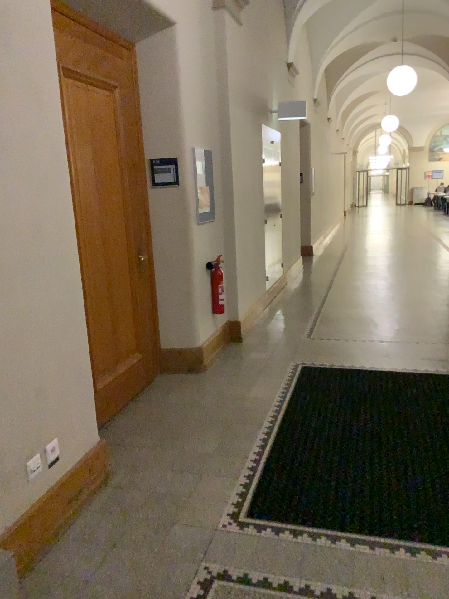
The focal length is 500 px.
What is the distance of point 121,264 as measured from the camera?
3.51 metres

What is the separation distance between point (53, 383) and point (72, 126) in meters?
1.51

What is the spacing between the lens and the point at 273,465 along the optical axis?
268 cm

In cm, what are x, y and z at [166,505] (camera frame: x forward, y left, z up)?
(239, 28, -103)

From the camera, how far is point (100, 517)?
2328mm

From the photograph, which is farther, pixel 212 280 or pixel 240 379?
pixel 212 280

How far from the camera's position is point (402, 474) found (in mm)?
2545

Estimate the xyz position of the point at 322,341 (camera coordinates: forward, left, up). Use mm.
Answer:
(4707, -943, -463)

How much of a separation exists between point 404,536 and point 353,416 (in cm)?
111

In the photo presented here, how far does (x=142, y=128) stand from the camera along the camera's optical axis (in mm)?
3654

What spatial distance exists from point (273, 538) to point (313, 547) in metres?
0.17

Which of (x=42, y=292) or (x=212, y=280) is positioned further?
(x=212, y=280)

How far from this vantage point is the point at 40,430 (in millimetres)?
2143

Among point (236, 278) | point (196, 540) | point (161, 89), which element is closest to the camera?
point (196, 540)

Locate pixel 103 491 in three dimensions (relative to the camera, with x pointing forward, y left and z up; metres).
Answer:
(2.53, 0.62, -1.01)

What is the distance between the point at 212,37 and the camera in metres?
4.36

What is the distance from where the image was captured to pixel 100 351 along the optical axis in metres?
3.22

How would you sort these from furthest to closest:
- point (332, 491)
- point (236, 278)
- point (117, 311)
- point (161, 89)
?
point (236, 278) → point (161, 89) → point (117, 311) → point (332, 491)

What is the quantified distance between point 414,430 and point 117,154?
8.64 ft

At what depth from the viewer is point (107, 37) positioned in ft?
10.9

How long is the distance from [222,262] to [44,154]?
270cm

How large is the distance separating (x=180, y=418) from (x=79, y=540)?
1196 millimetres

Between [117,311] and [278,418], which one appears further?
[117,311]
